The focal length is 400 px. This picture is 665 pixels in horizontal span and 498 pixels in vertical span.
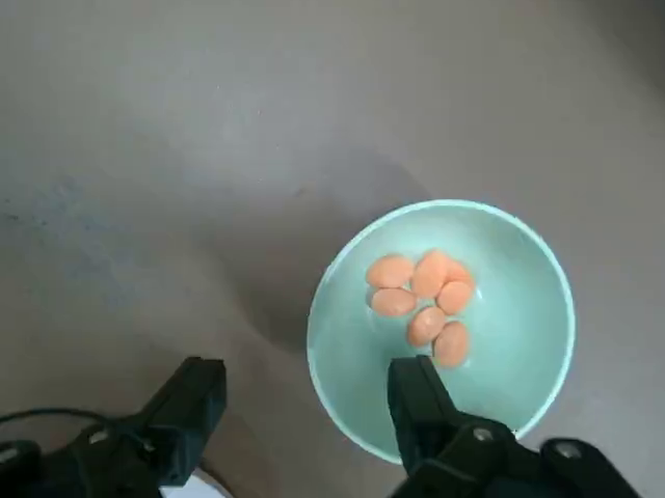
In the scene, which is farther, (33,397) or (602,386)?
(602,386)

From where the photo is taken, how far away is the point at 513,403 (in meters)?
0.199

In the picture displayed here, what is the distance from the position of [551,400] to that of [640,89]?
0.191m

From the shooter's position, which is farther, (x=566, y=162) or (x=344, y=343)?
(x=566, y=162)

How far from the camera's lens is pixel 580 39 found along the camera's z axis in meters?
0.230

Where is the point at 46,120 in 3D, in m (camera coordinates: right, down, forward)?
(-0.149, -0.068, 0.205)

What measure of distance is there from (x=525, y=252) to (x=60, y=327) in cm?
24.5

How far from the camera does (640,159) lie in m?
0.239

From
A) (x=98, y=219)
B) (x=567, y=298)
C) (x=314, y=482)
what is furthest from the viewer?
(x=314, y=482)

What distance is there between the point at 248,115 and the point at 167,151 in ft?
0.155

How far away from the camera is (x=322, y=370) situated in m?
0.196

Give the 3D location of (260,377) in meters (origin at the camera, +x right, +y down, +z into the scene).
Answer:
(-0.043, 0.070, 0.226)

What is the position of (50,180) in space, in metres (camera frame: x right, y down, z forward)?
(-0.149, -0.038, 0.208)

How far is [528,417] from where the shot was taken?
0.623 feet

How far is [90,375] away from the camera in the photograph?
0.710 feet

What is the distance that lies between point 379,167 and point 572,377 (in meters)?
0.175

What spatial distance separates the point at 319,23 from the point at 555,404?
0.263m

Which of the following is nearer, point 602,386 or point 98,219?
point 98,219

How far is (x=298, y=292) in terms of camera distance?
0.225m

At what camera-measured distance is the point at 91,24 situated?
0.204 meters

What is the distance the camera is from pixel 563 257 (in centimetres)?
23.9

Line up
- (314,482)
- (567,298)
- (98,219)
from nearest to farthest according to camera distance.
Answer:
1. (567,298)
2. (98,219)
3. (314,482)
